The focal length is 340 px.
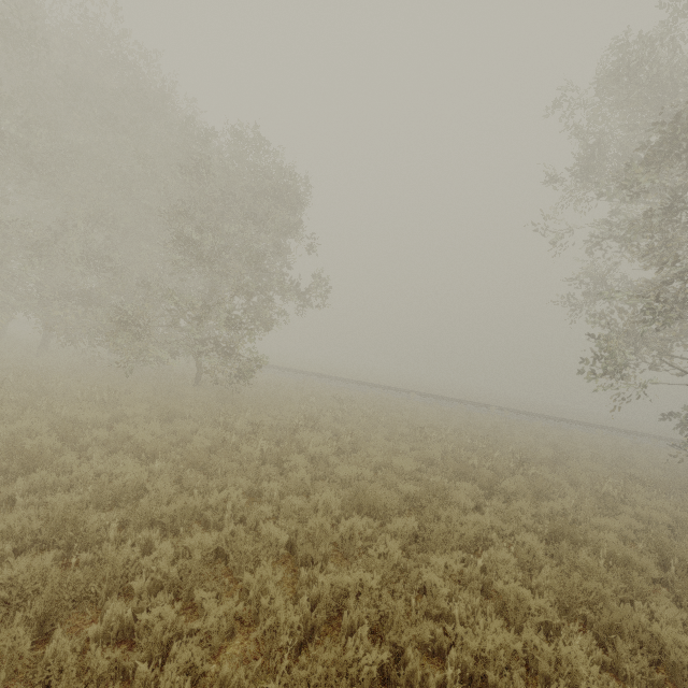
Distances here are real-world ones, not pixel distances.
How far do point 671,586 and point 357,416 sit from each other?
11.2 metres

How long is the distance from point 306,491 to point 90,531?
3996 mm

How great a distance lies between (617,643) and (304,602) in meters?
4.06

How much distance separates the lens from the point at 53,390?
38.6ft

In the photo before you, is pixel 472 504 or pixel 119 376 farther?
pixel 119 376

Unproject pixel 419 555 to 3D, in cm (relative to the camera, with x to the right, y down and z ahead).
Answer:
(133, 370, 602)

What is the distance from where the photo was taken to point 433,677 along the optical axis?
11.9 feet

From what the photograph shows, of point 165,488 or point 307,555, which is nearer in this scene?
point 307,555

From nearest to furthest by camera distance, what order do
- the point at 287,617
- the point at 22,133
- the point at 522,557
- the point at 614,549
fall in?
the point at 287,617 < the point at 522,557 < the point at 614,549 < the point at 22,133

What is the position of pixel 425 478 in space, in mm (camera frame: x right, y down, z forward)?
(2127, 3536, 9016)

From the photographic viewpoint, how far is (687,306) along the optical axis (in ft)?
29.6

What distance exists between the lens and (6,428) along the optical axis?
758 centimetres

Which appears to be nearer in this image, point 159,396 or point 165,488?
point 165,488

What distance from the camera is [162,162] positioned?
15.9m

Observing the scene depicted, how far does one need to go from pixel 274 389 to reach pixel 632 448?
75.8ft

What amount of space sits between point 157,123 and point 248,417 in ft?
45.7

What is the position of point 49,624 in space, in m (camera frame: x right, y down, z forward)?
(-3.04, 2.90, 3.56)

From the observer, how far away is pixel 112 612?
3699 mm

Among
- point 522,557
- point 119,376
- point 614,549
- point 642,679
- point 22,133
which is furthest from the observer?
point 119,376

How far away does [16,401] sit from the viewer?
995 centimetres

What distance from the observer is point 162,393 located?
13.1m

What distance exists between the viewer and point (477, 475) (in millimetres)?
10445

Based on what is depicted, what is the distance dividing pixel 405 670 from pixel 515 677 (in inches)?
50.2
